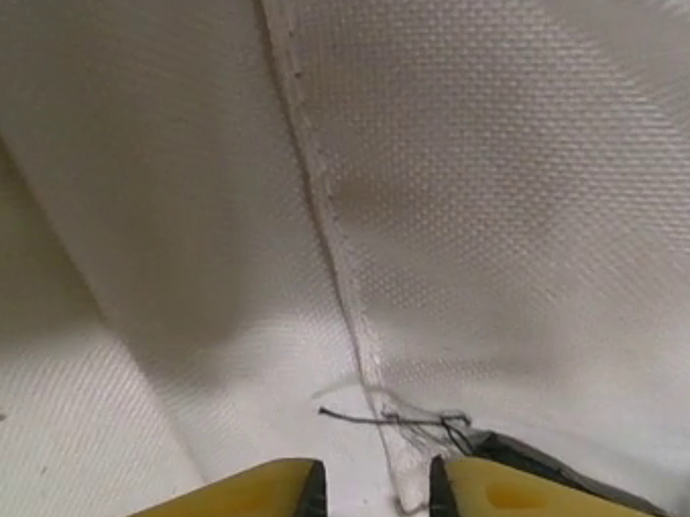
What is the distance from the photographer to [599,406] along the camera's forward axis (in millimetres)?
126

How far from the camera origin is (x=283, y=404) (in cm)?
12.8

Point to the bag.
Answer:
[623, 80]

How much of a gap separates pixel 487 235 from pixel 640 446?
56mm

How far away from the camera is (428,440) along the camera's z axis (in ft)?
0.459

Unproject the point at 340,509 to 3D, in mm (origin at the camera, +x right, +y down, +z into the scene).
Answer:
(-1, 44, 144)

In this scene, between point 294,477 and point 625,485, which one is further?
point 625,485

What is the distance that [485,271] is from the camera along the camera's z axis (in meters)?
0.106

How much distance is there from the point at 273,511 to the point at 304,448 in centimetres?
5.7

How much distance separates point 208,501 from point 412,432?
0.207ft

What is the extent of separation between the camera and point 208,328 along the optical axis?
0.114 m

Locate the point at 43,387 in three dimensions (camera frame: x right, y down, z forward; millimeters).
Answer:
(-42, 18, 112)

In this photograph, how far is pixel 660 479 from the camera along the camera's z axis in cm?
14.1

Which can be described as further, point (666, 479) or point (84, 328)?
point (666, 479)

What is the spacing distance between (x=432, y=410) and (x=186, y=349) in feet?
0.143

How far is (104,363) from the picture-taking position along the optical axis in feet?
0.377

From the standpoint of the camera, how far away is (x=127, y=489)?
12.8 centimetres

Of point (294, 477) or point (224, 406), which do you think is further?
point (224, 406)
